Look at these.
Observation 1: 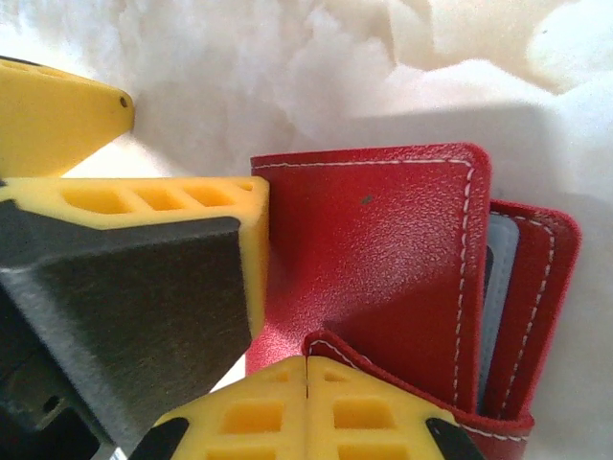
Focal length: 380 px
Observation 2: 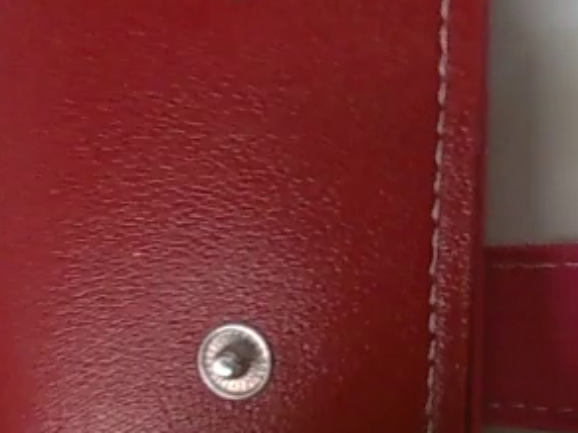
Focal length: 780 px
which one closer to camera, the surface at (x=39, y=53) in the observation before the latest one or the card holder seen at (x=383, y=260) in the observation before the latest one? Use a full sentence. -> Between the surface at (x=39, y=53) in the observation before the latest one and the card holder seen at (x=383, y=260) in the observation before the latest one, the one that comes first in depth is the card holder seen at (x=383, y=260) in the observation before the latest one.
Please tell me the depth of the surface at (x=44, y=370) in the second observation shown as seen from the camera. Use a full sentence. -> The depth of the surface at (x=44, y=370) in the second observation shown is 9.9 cm.
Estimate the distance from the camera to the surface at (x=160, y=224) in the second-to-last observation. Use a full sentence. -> The surface at (x=160, y=224) in the second-to-last observation has a depth from the camera of 6.4 cm.
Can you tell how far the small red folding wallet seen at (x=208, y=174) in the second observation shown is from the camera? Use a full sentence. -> The image puts the small red folding wallet seen at (x=208, y=174) in the second observation shown at a depth of 9.3 cm.
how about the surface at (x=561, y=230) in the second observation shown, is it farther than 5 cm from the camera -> yes
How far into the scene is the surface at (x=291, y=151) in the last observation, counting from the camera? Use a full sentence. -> The image puts the surface at (x=291, y=151) in the last observation at a depth of 9.0 cm.
